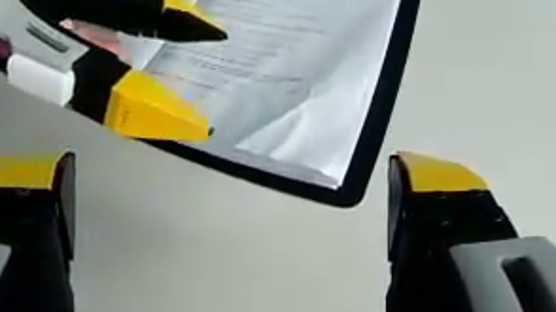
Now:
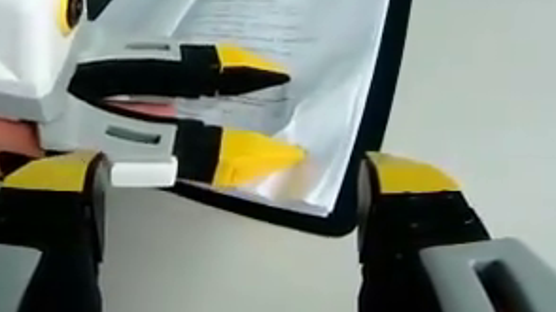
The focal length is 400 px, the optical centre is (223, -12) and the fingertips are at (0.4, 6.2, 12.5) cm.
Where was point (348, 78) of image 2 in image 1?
[358, 73]
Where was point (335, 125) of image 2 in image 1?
[345, 112]
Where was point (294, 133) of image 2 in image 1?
[306, 112]
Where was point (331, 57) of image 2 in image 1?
[343, 52]
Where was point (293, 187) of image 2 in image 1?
[303, 161]
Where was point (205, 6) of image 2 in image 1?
out of view
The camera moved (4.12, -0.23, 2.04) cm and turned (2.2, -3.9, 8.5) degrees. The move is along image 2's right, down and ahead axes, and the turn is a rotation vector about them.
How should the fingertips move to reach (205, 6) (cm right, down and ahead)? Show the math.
In image 1: out of view, so can't triangulate
Depth ≈ 36.2 cm
Right of the camera = (x - centre x) · depth / focal length = (205 - 223) · 36.2 / 400 = -1.6 cm
Down from the camera = (y - centre y) · depth / focal length = (6 - (-12)) · 36.2 / 400 = 1.6 cm
Offset = (right, down, depth) - fingertips = (-1.6, 1.6, 36.2) - (0.4, 6.2, 12.5) = (-2.0, -4.6, 23.7) cm
Between the fingers? no
